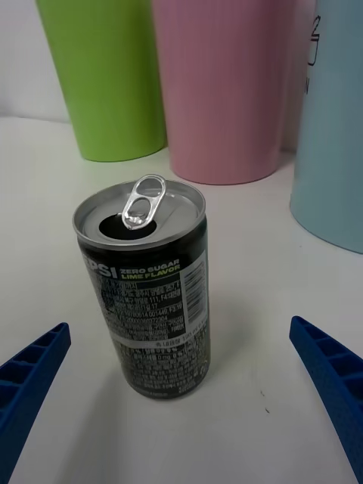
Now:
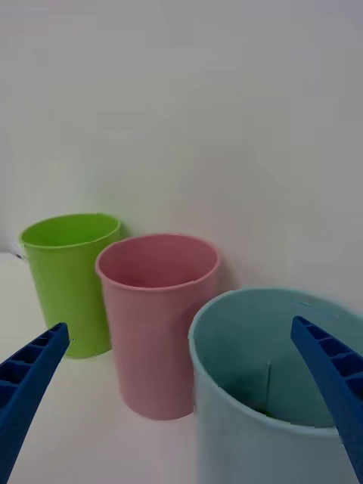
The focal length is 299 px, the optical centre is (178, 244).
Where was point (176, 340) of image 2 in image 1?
[260, 43]
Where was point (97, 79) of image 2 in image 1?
out of view
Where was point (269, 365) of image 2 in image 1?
out of view
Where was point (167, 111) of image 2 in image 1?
out of view
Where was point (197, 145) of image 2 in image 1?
out of view
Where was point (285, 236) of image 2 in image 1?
out of view
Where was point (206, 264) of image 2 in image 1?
out of view
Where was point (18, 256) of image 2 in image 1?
[20, 116]
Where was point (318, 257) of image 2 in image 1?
out of view
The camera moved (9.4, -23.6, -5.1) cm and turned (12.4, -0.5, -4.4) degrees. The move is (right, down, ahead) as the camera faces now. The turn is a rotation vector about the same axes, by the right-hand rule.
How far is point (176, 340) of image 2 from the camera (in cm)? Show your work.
In image 1: (260, 43)
Lens distortion: small
Corrected for the turn = (260, 43) rotated by (-12.4, 0.5, 4.4) degrees = (265, 132)
Shift in y = 132 - 340 = -208 px
Pixels from centre = 132 - 244 = -112 px
Depth = (focal length · move down - pixels from centre · move ahead) / shift = (299 · (-23.6) - (-112) · (-5.1)) / (-208) = (-7056.4 - 571.2) / (-208) = -7627.6 / (-208) = 36.7 cm
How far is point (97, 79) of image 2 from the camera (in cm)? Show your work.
In image 1: out of view, so can't triangulate
Depth ≈ 46.6 cm
